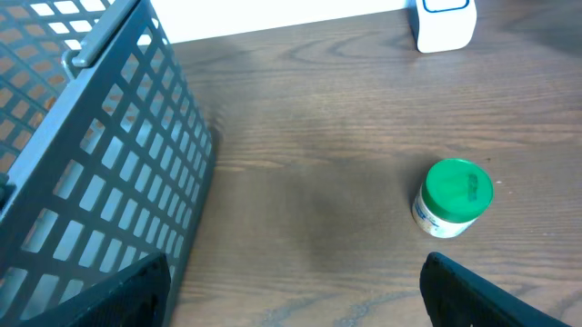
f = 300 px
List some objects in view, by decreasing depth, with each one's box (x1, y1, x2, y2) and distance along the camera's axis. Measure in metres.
white plastic container: [407, 0, 477, 53], 0.473 m
small jar with green lid: [412, 159, 494, 238], 0.299 m
gray plastic basket: [0, 0, 215, 326], 0.246 m

